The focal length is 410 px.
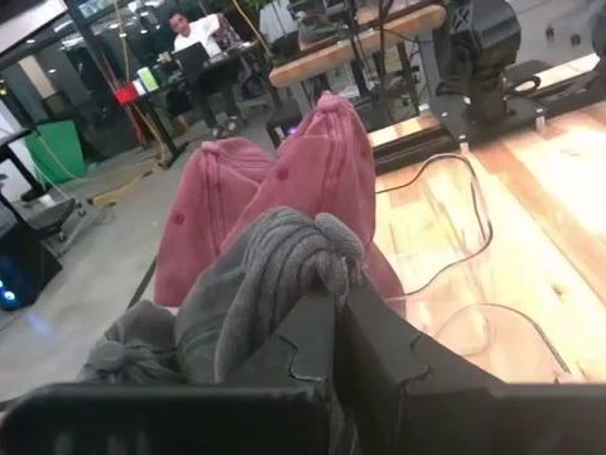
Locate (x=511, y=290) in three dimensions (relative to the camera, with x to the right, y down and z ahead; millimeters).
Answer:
(190, 57, 371)

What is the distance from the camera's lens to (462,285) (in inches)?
15.74

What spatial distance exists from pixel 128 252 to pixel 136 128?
2.426 meters

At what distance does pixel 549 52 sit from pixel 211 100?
9.972ft

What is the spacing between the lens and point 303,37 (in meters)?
1.965

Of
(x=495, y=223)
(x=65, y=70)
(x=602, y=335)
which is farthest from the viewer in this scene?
(x=65, y=70)

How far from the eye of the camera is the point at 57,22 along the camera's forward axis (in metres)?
4.279

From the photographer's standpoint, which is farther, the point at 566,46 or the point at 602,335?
the point at 566,46

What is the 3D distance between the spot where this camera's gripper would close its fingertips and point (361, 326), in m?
0.030

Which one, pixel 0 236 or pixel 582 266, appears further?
pixel 0 236

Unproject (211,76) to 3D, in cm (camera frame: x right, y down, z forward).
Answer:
(-90.9, -149.6, 405.5)

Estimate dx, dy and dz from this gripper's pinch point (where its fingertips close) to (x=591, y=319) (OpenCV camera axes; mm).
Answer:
(216, 52, 208)

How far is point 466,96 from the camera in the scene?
614mm

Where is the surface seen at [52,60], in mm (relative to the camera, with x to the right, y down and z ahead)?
(-2753, -1837, 4448)

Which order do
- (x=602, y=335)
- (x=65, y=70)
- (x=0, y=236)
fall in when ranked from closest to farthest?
(x=602, y=335), (x=0, y=236), (x=65, y=70)

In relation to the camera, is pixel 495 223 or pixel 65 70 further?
pixel 65 70

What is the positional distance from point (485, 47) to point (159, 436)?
24.04 inches

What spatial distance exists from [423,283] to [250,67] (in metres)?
3.987

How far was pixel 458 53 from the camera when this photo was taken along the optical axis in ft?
1.912

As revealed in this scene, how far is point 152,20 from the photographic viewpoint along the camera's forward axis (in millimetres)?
4163

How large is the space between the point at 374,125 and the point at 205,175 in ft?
7.770

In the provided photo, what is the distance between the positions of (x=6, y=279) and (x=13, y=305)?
0.201 m

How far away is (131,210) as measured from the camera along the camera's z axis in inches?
141.98

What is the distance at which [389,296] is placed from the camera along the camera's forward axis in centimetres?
39.7

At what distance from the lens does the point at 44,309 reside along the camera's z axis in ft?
8.664

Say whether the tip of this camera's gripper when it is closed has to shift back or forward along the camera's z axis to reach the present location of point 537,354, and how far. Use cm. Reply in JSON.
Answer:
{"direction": "forward", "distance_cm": 20.2}

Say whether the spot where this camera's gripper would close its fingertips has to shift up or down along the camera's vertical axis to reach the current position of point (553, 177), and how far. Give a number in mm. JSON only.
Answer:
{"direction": "up", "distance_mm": 79}
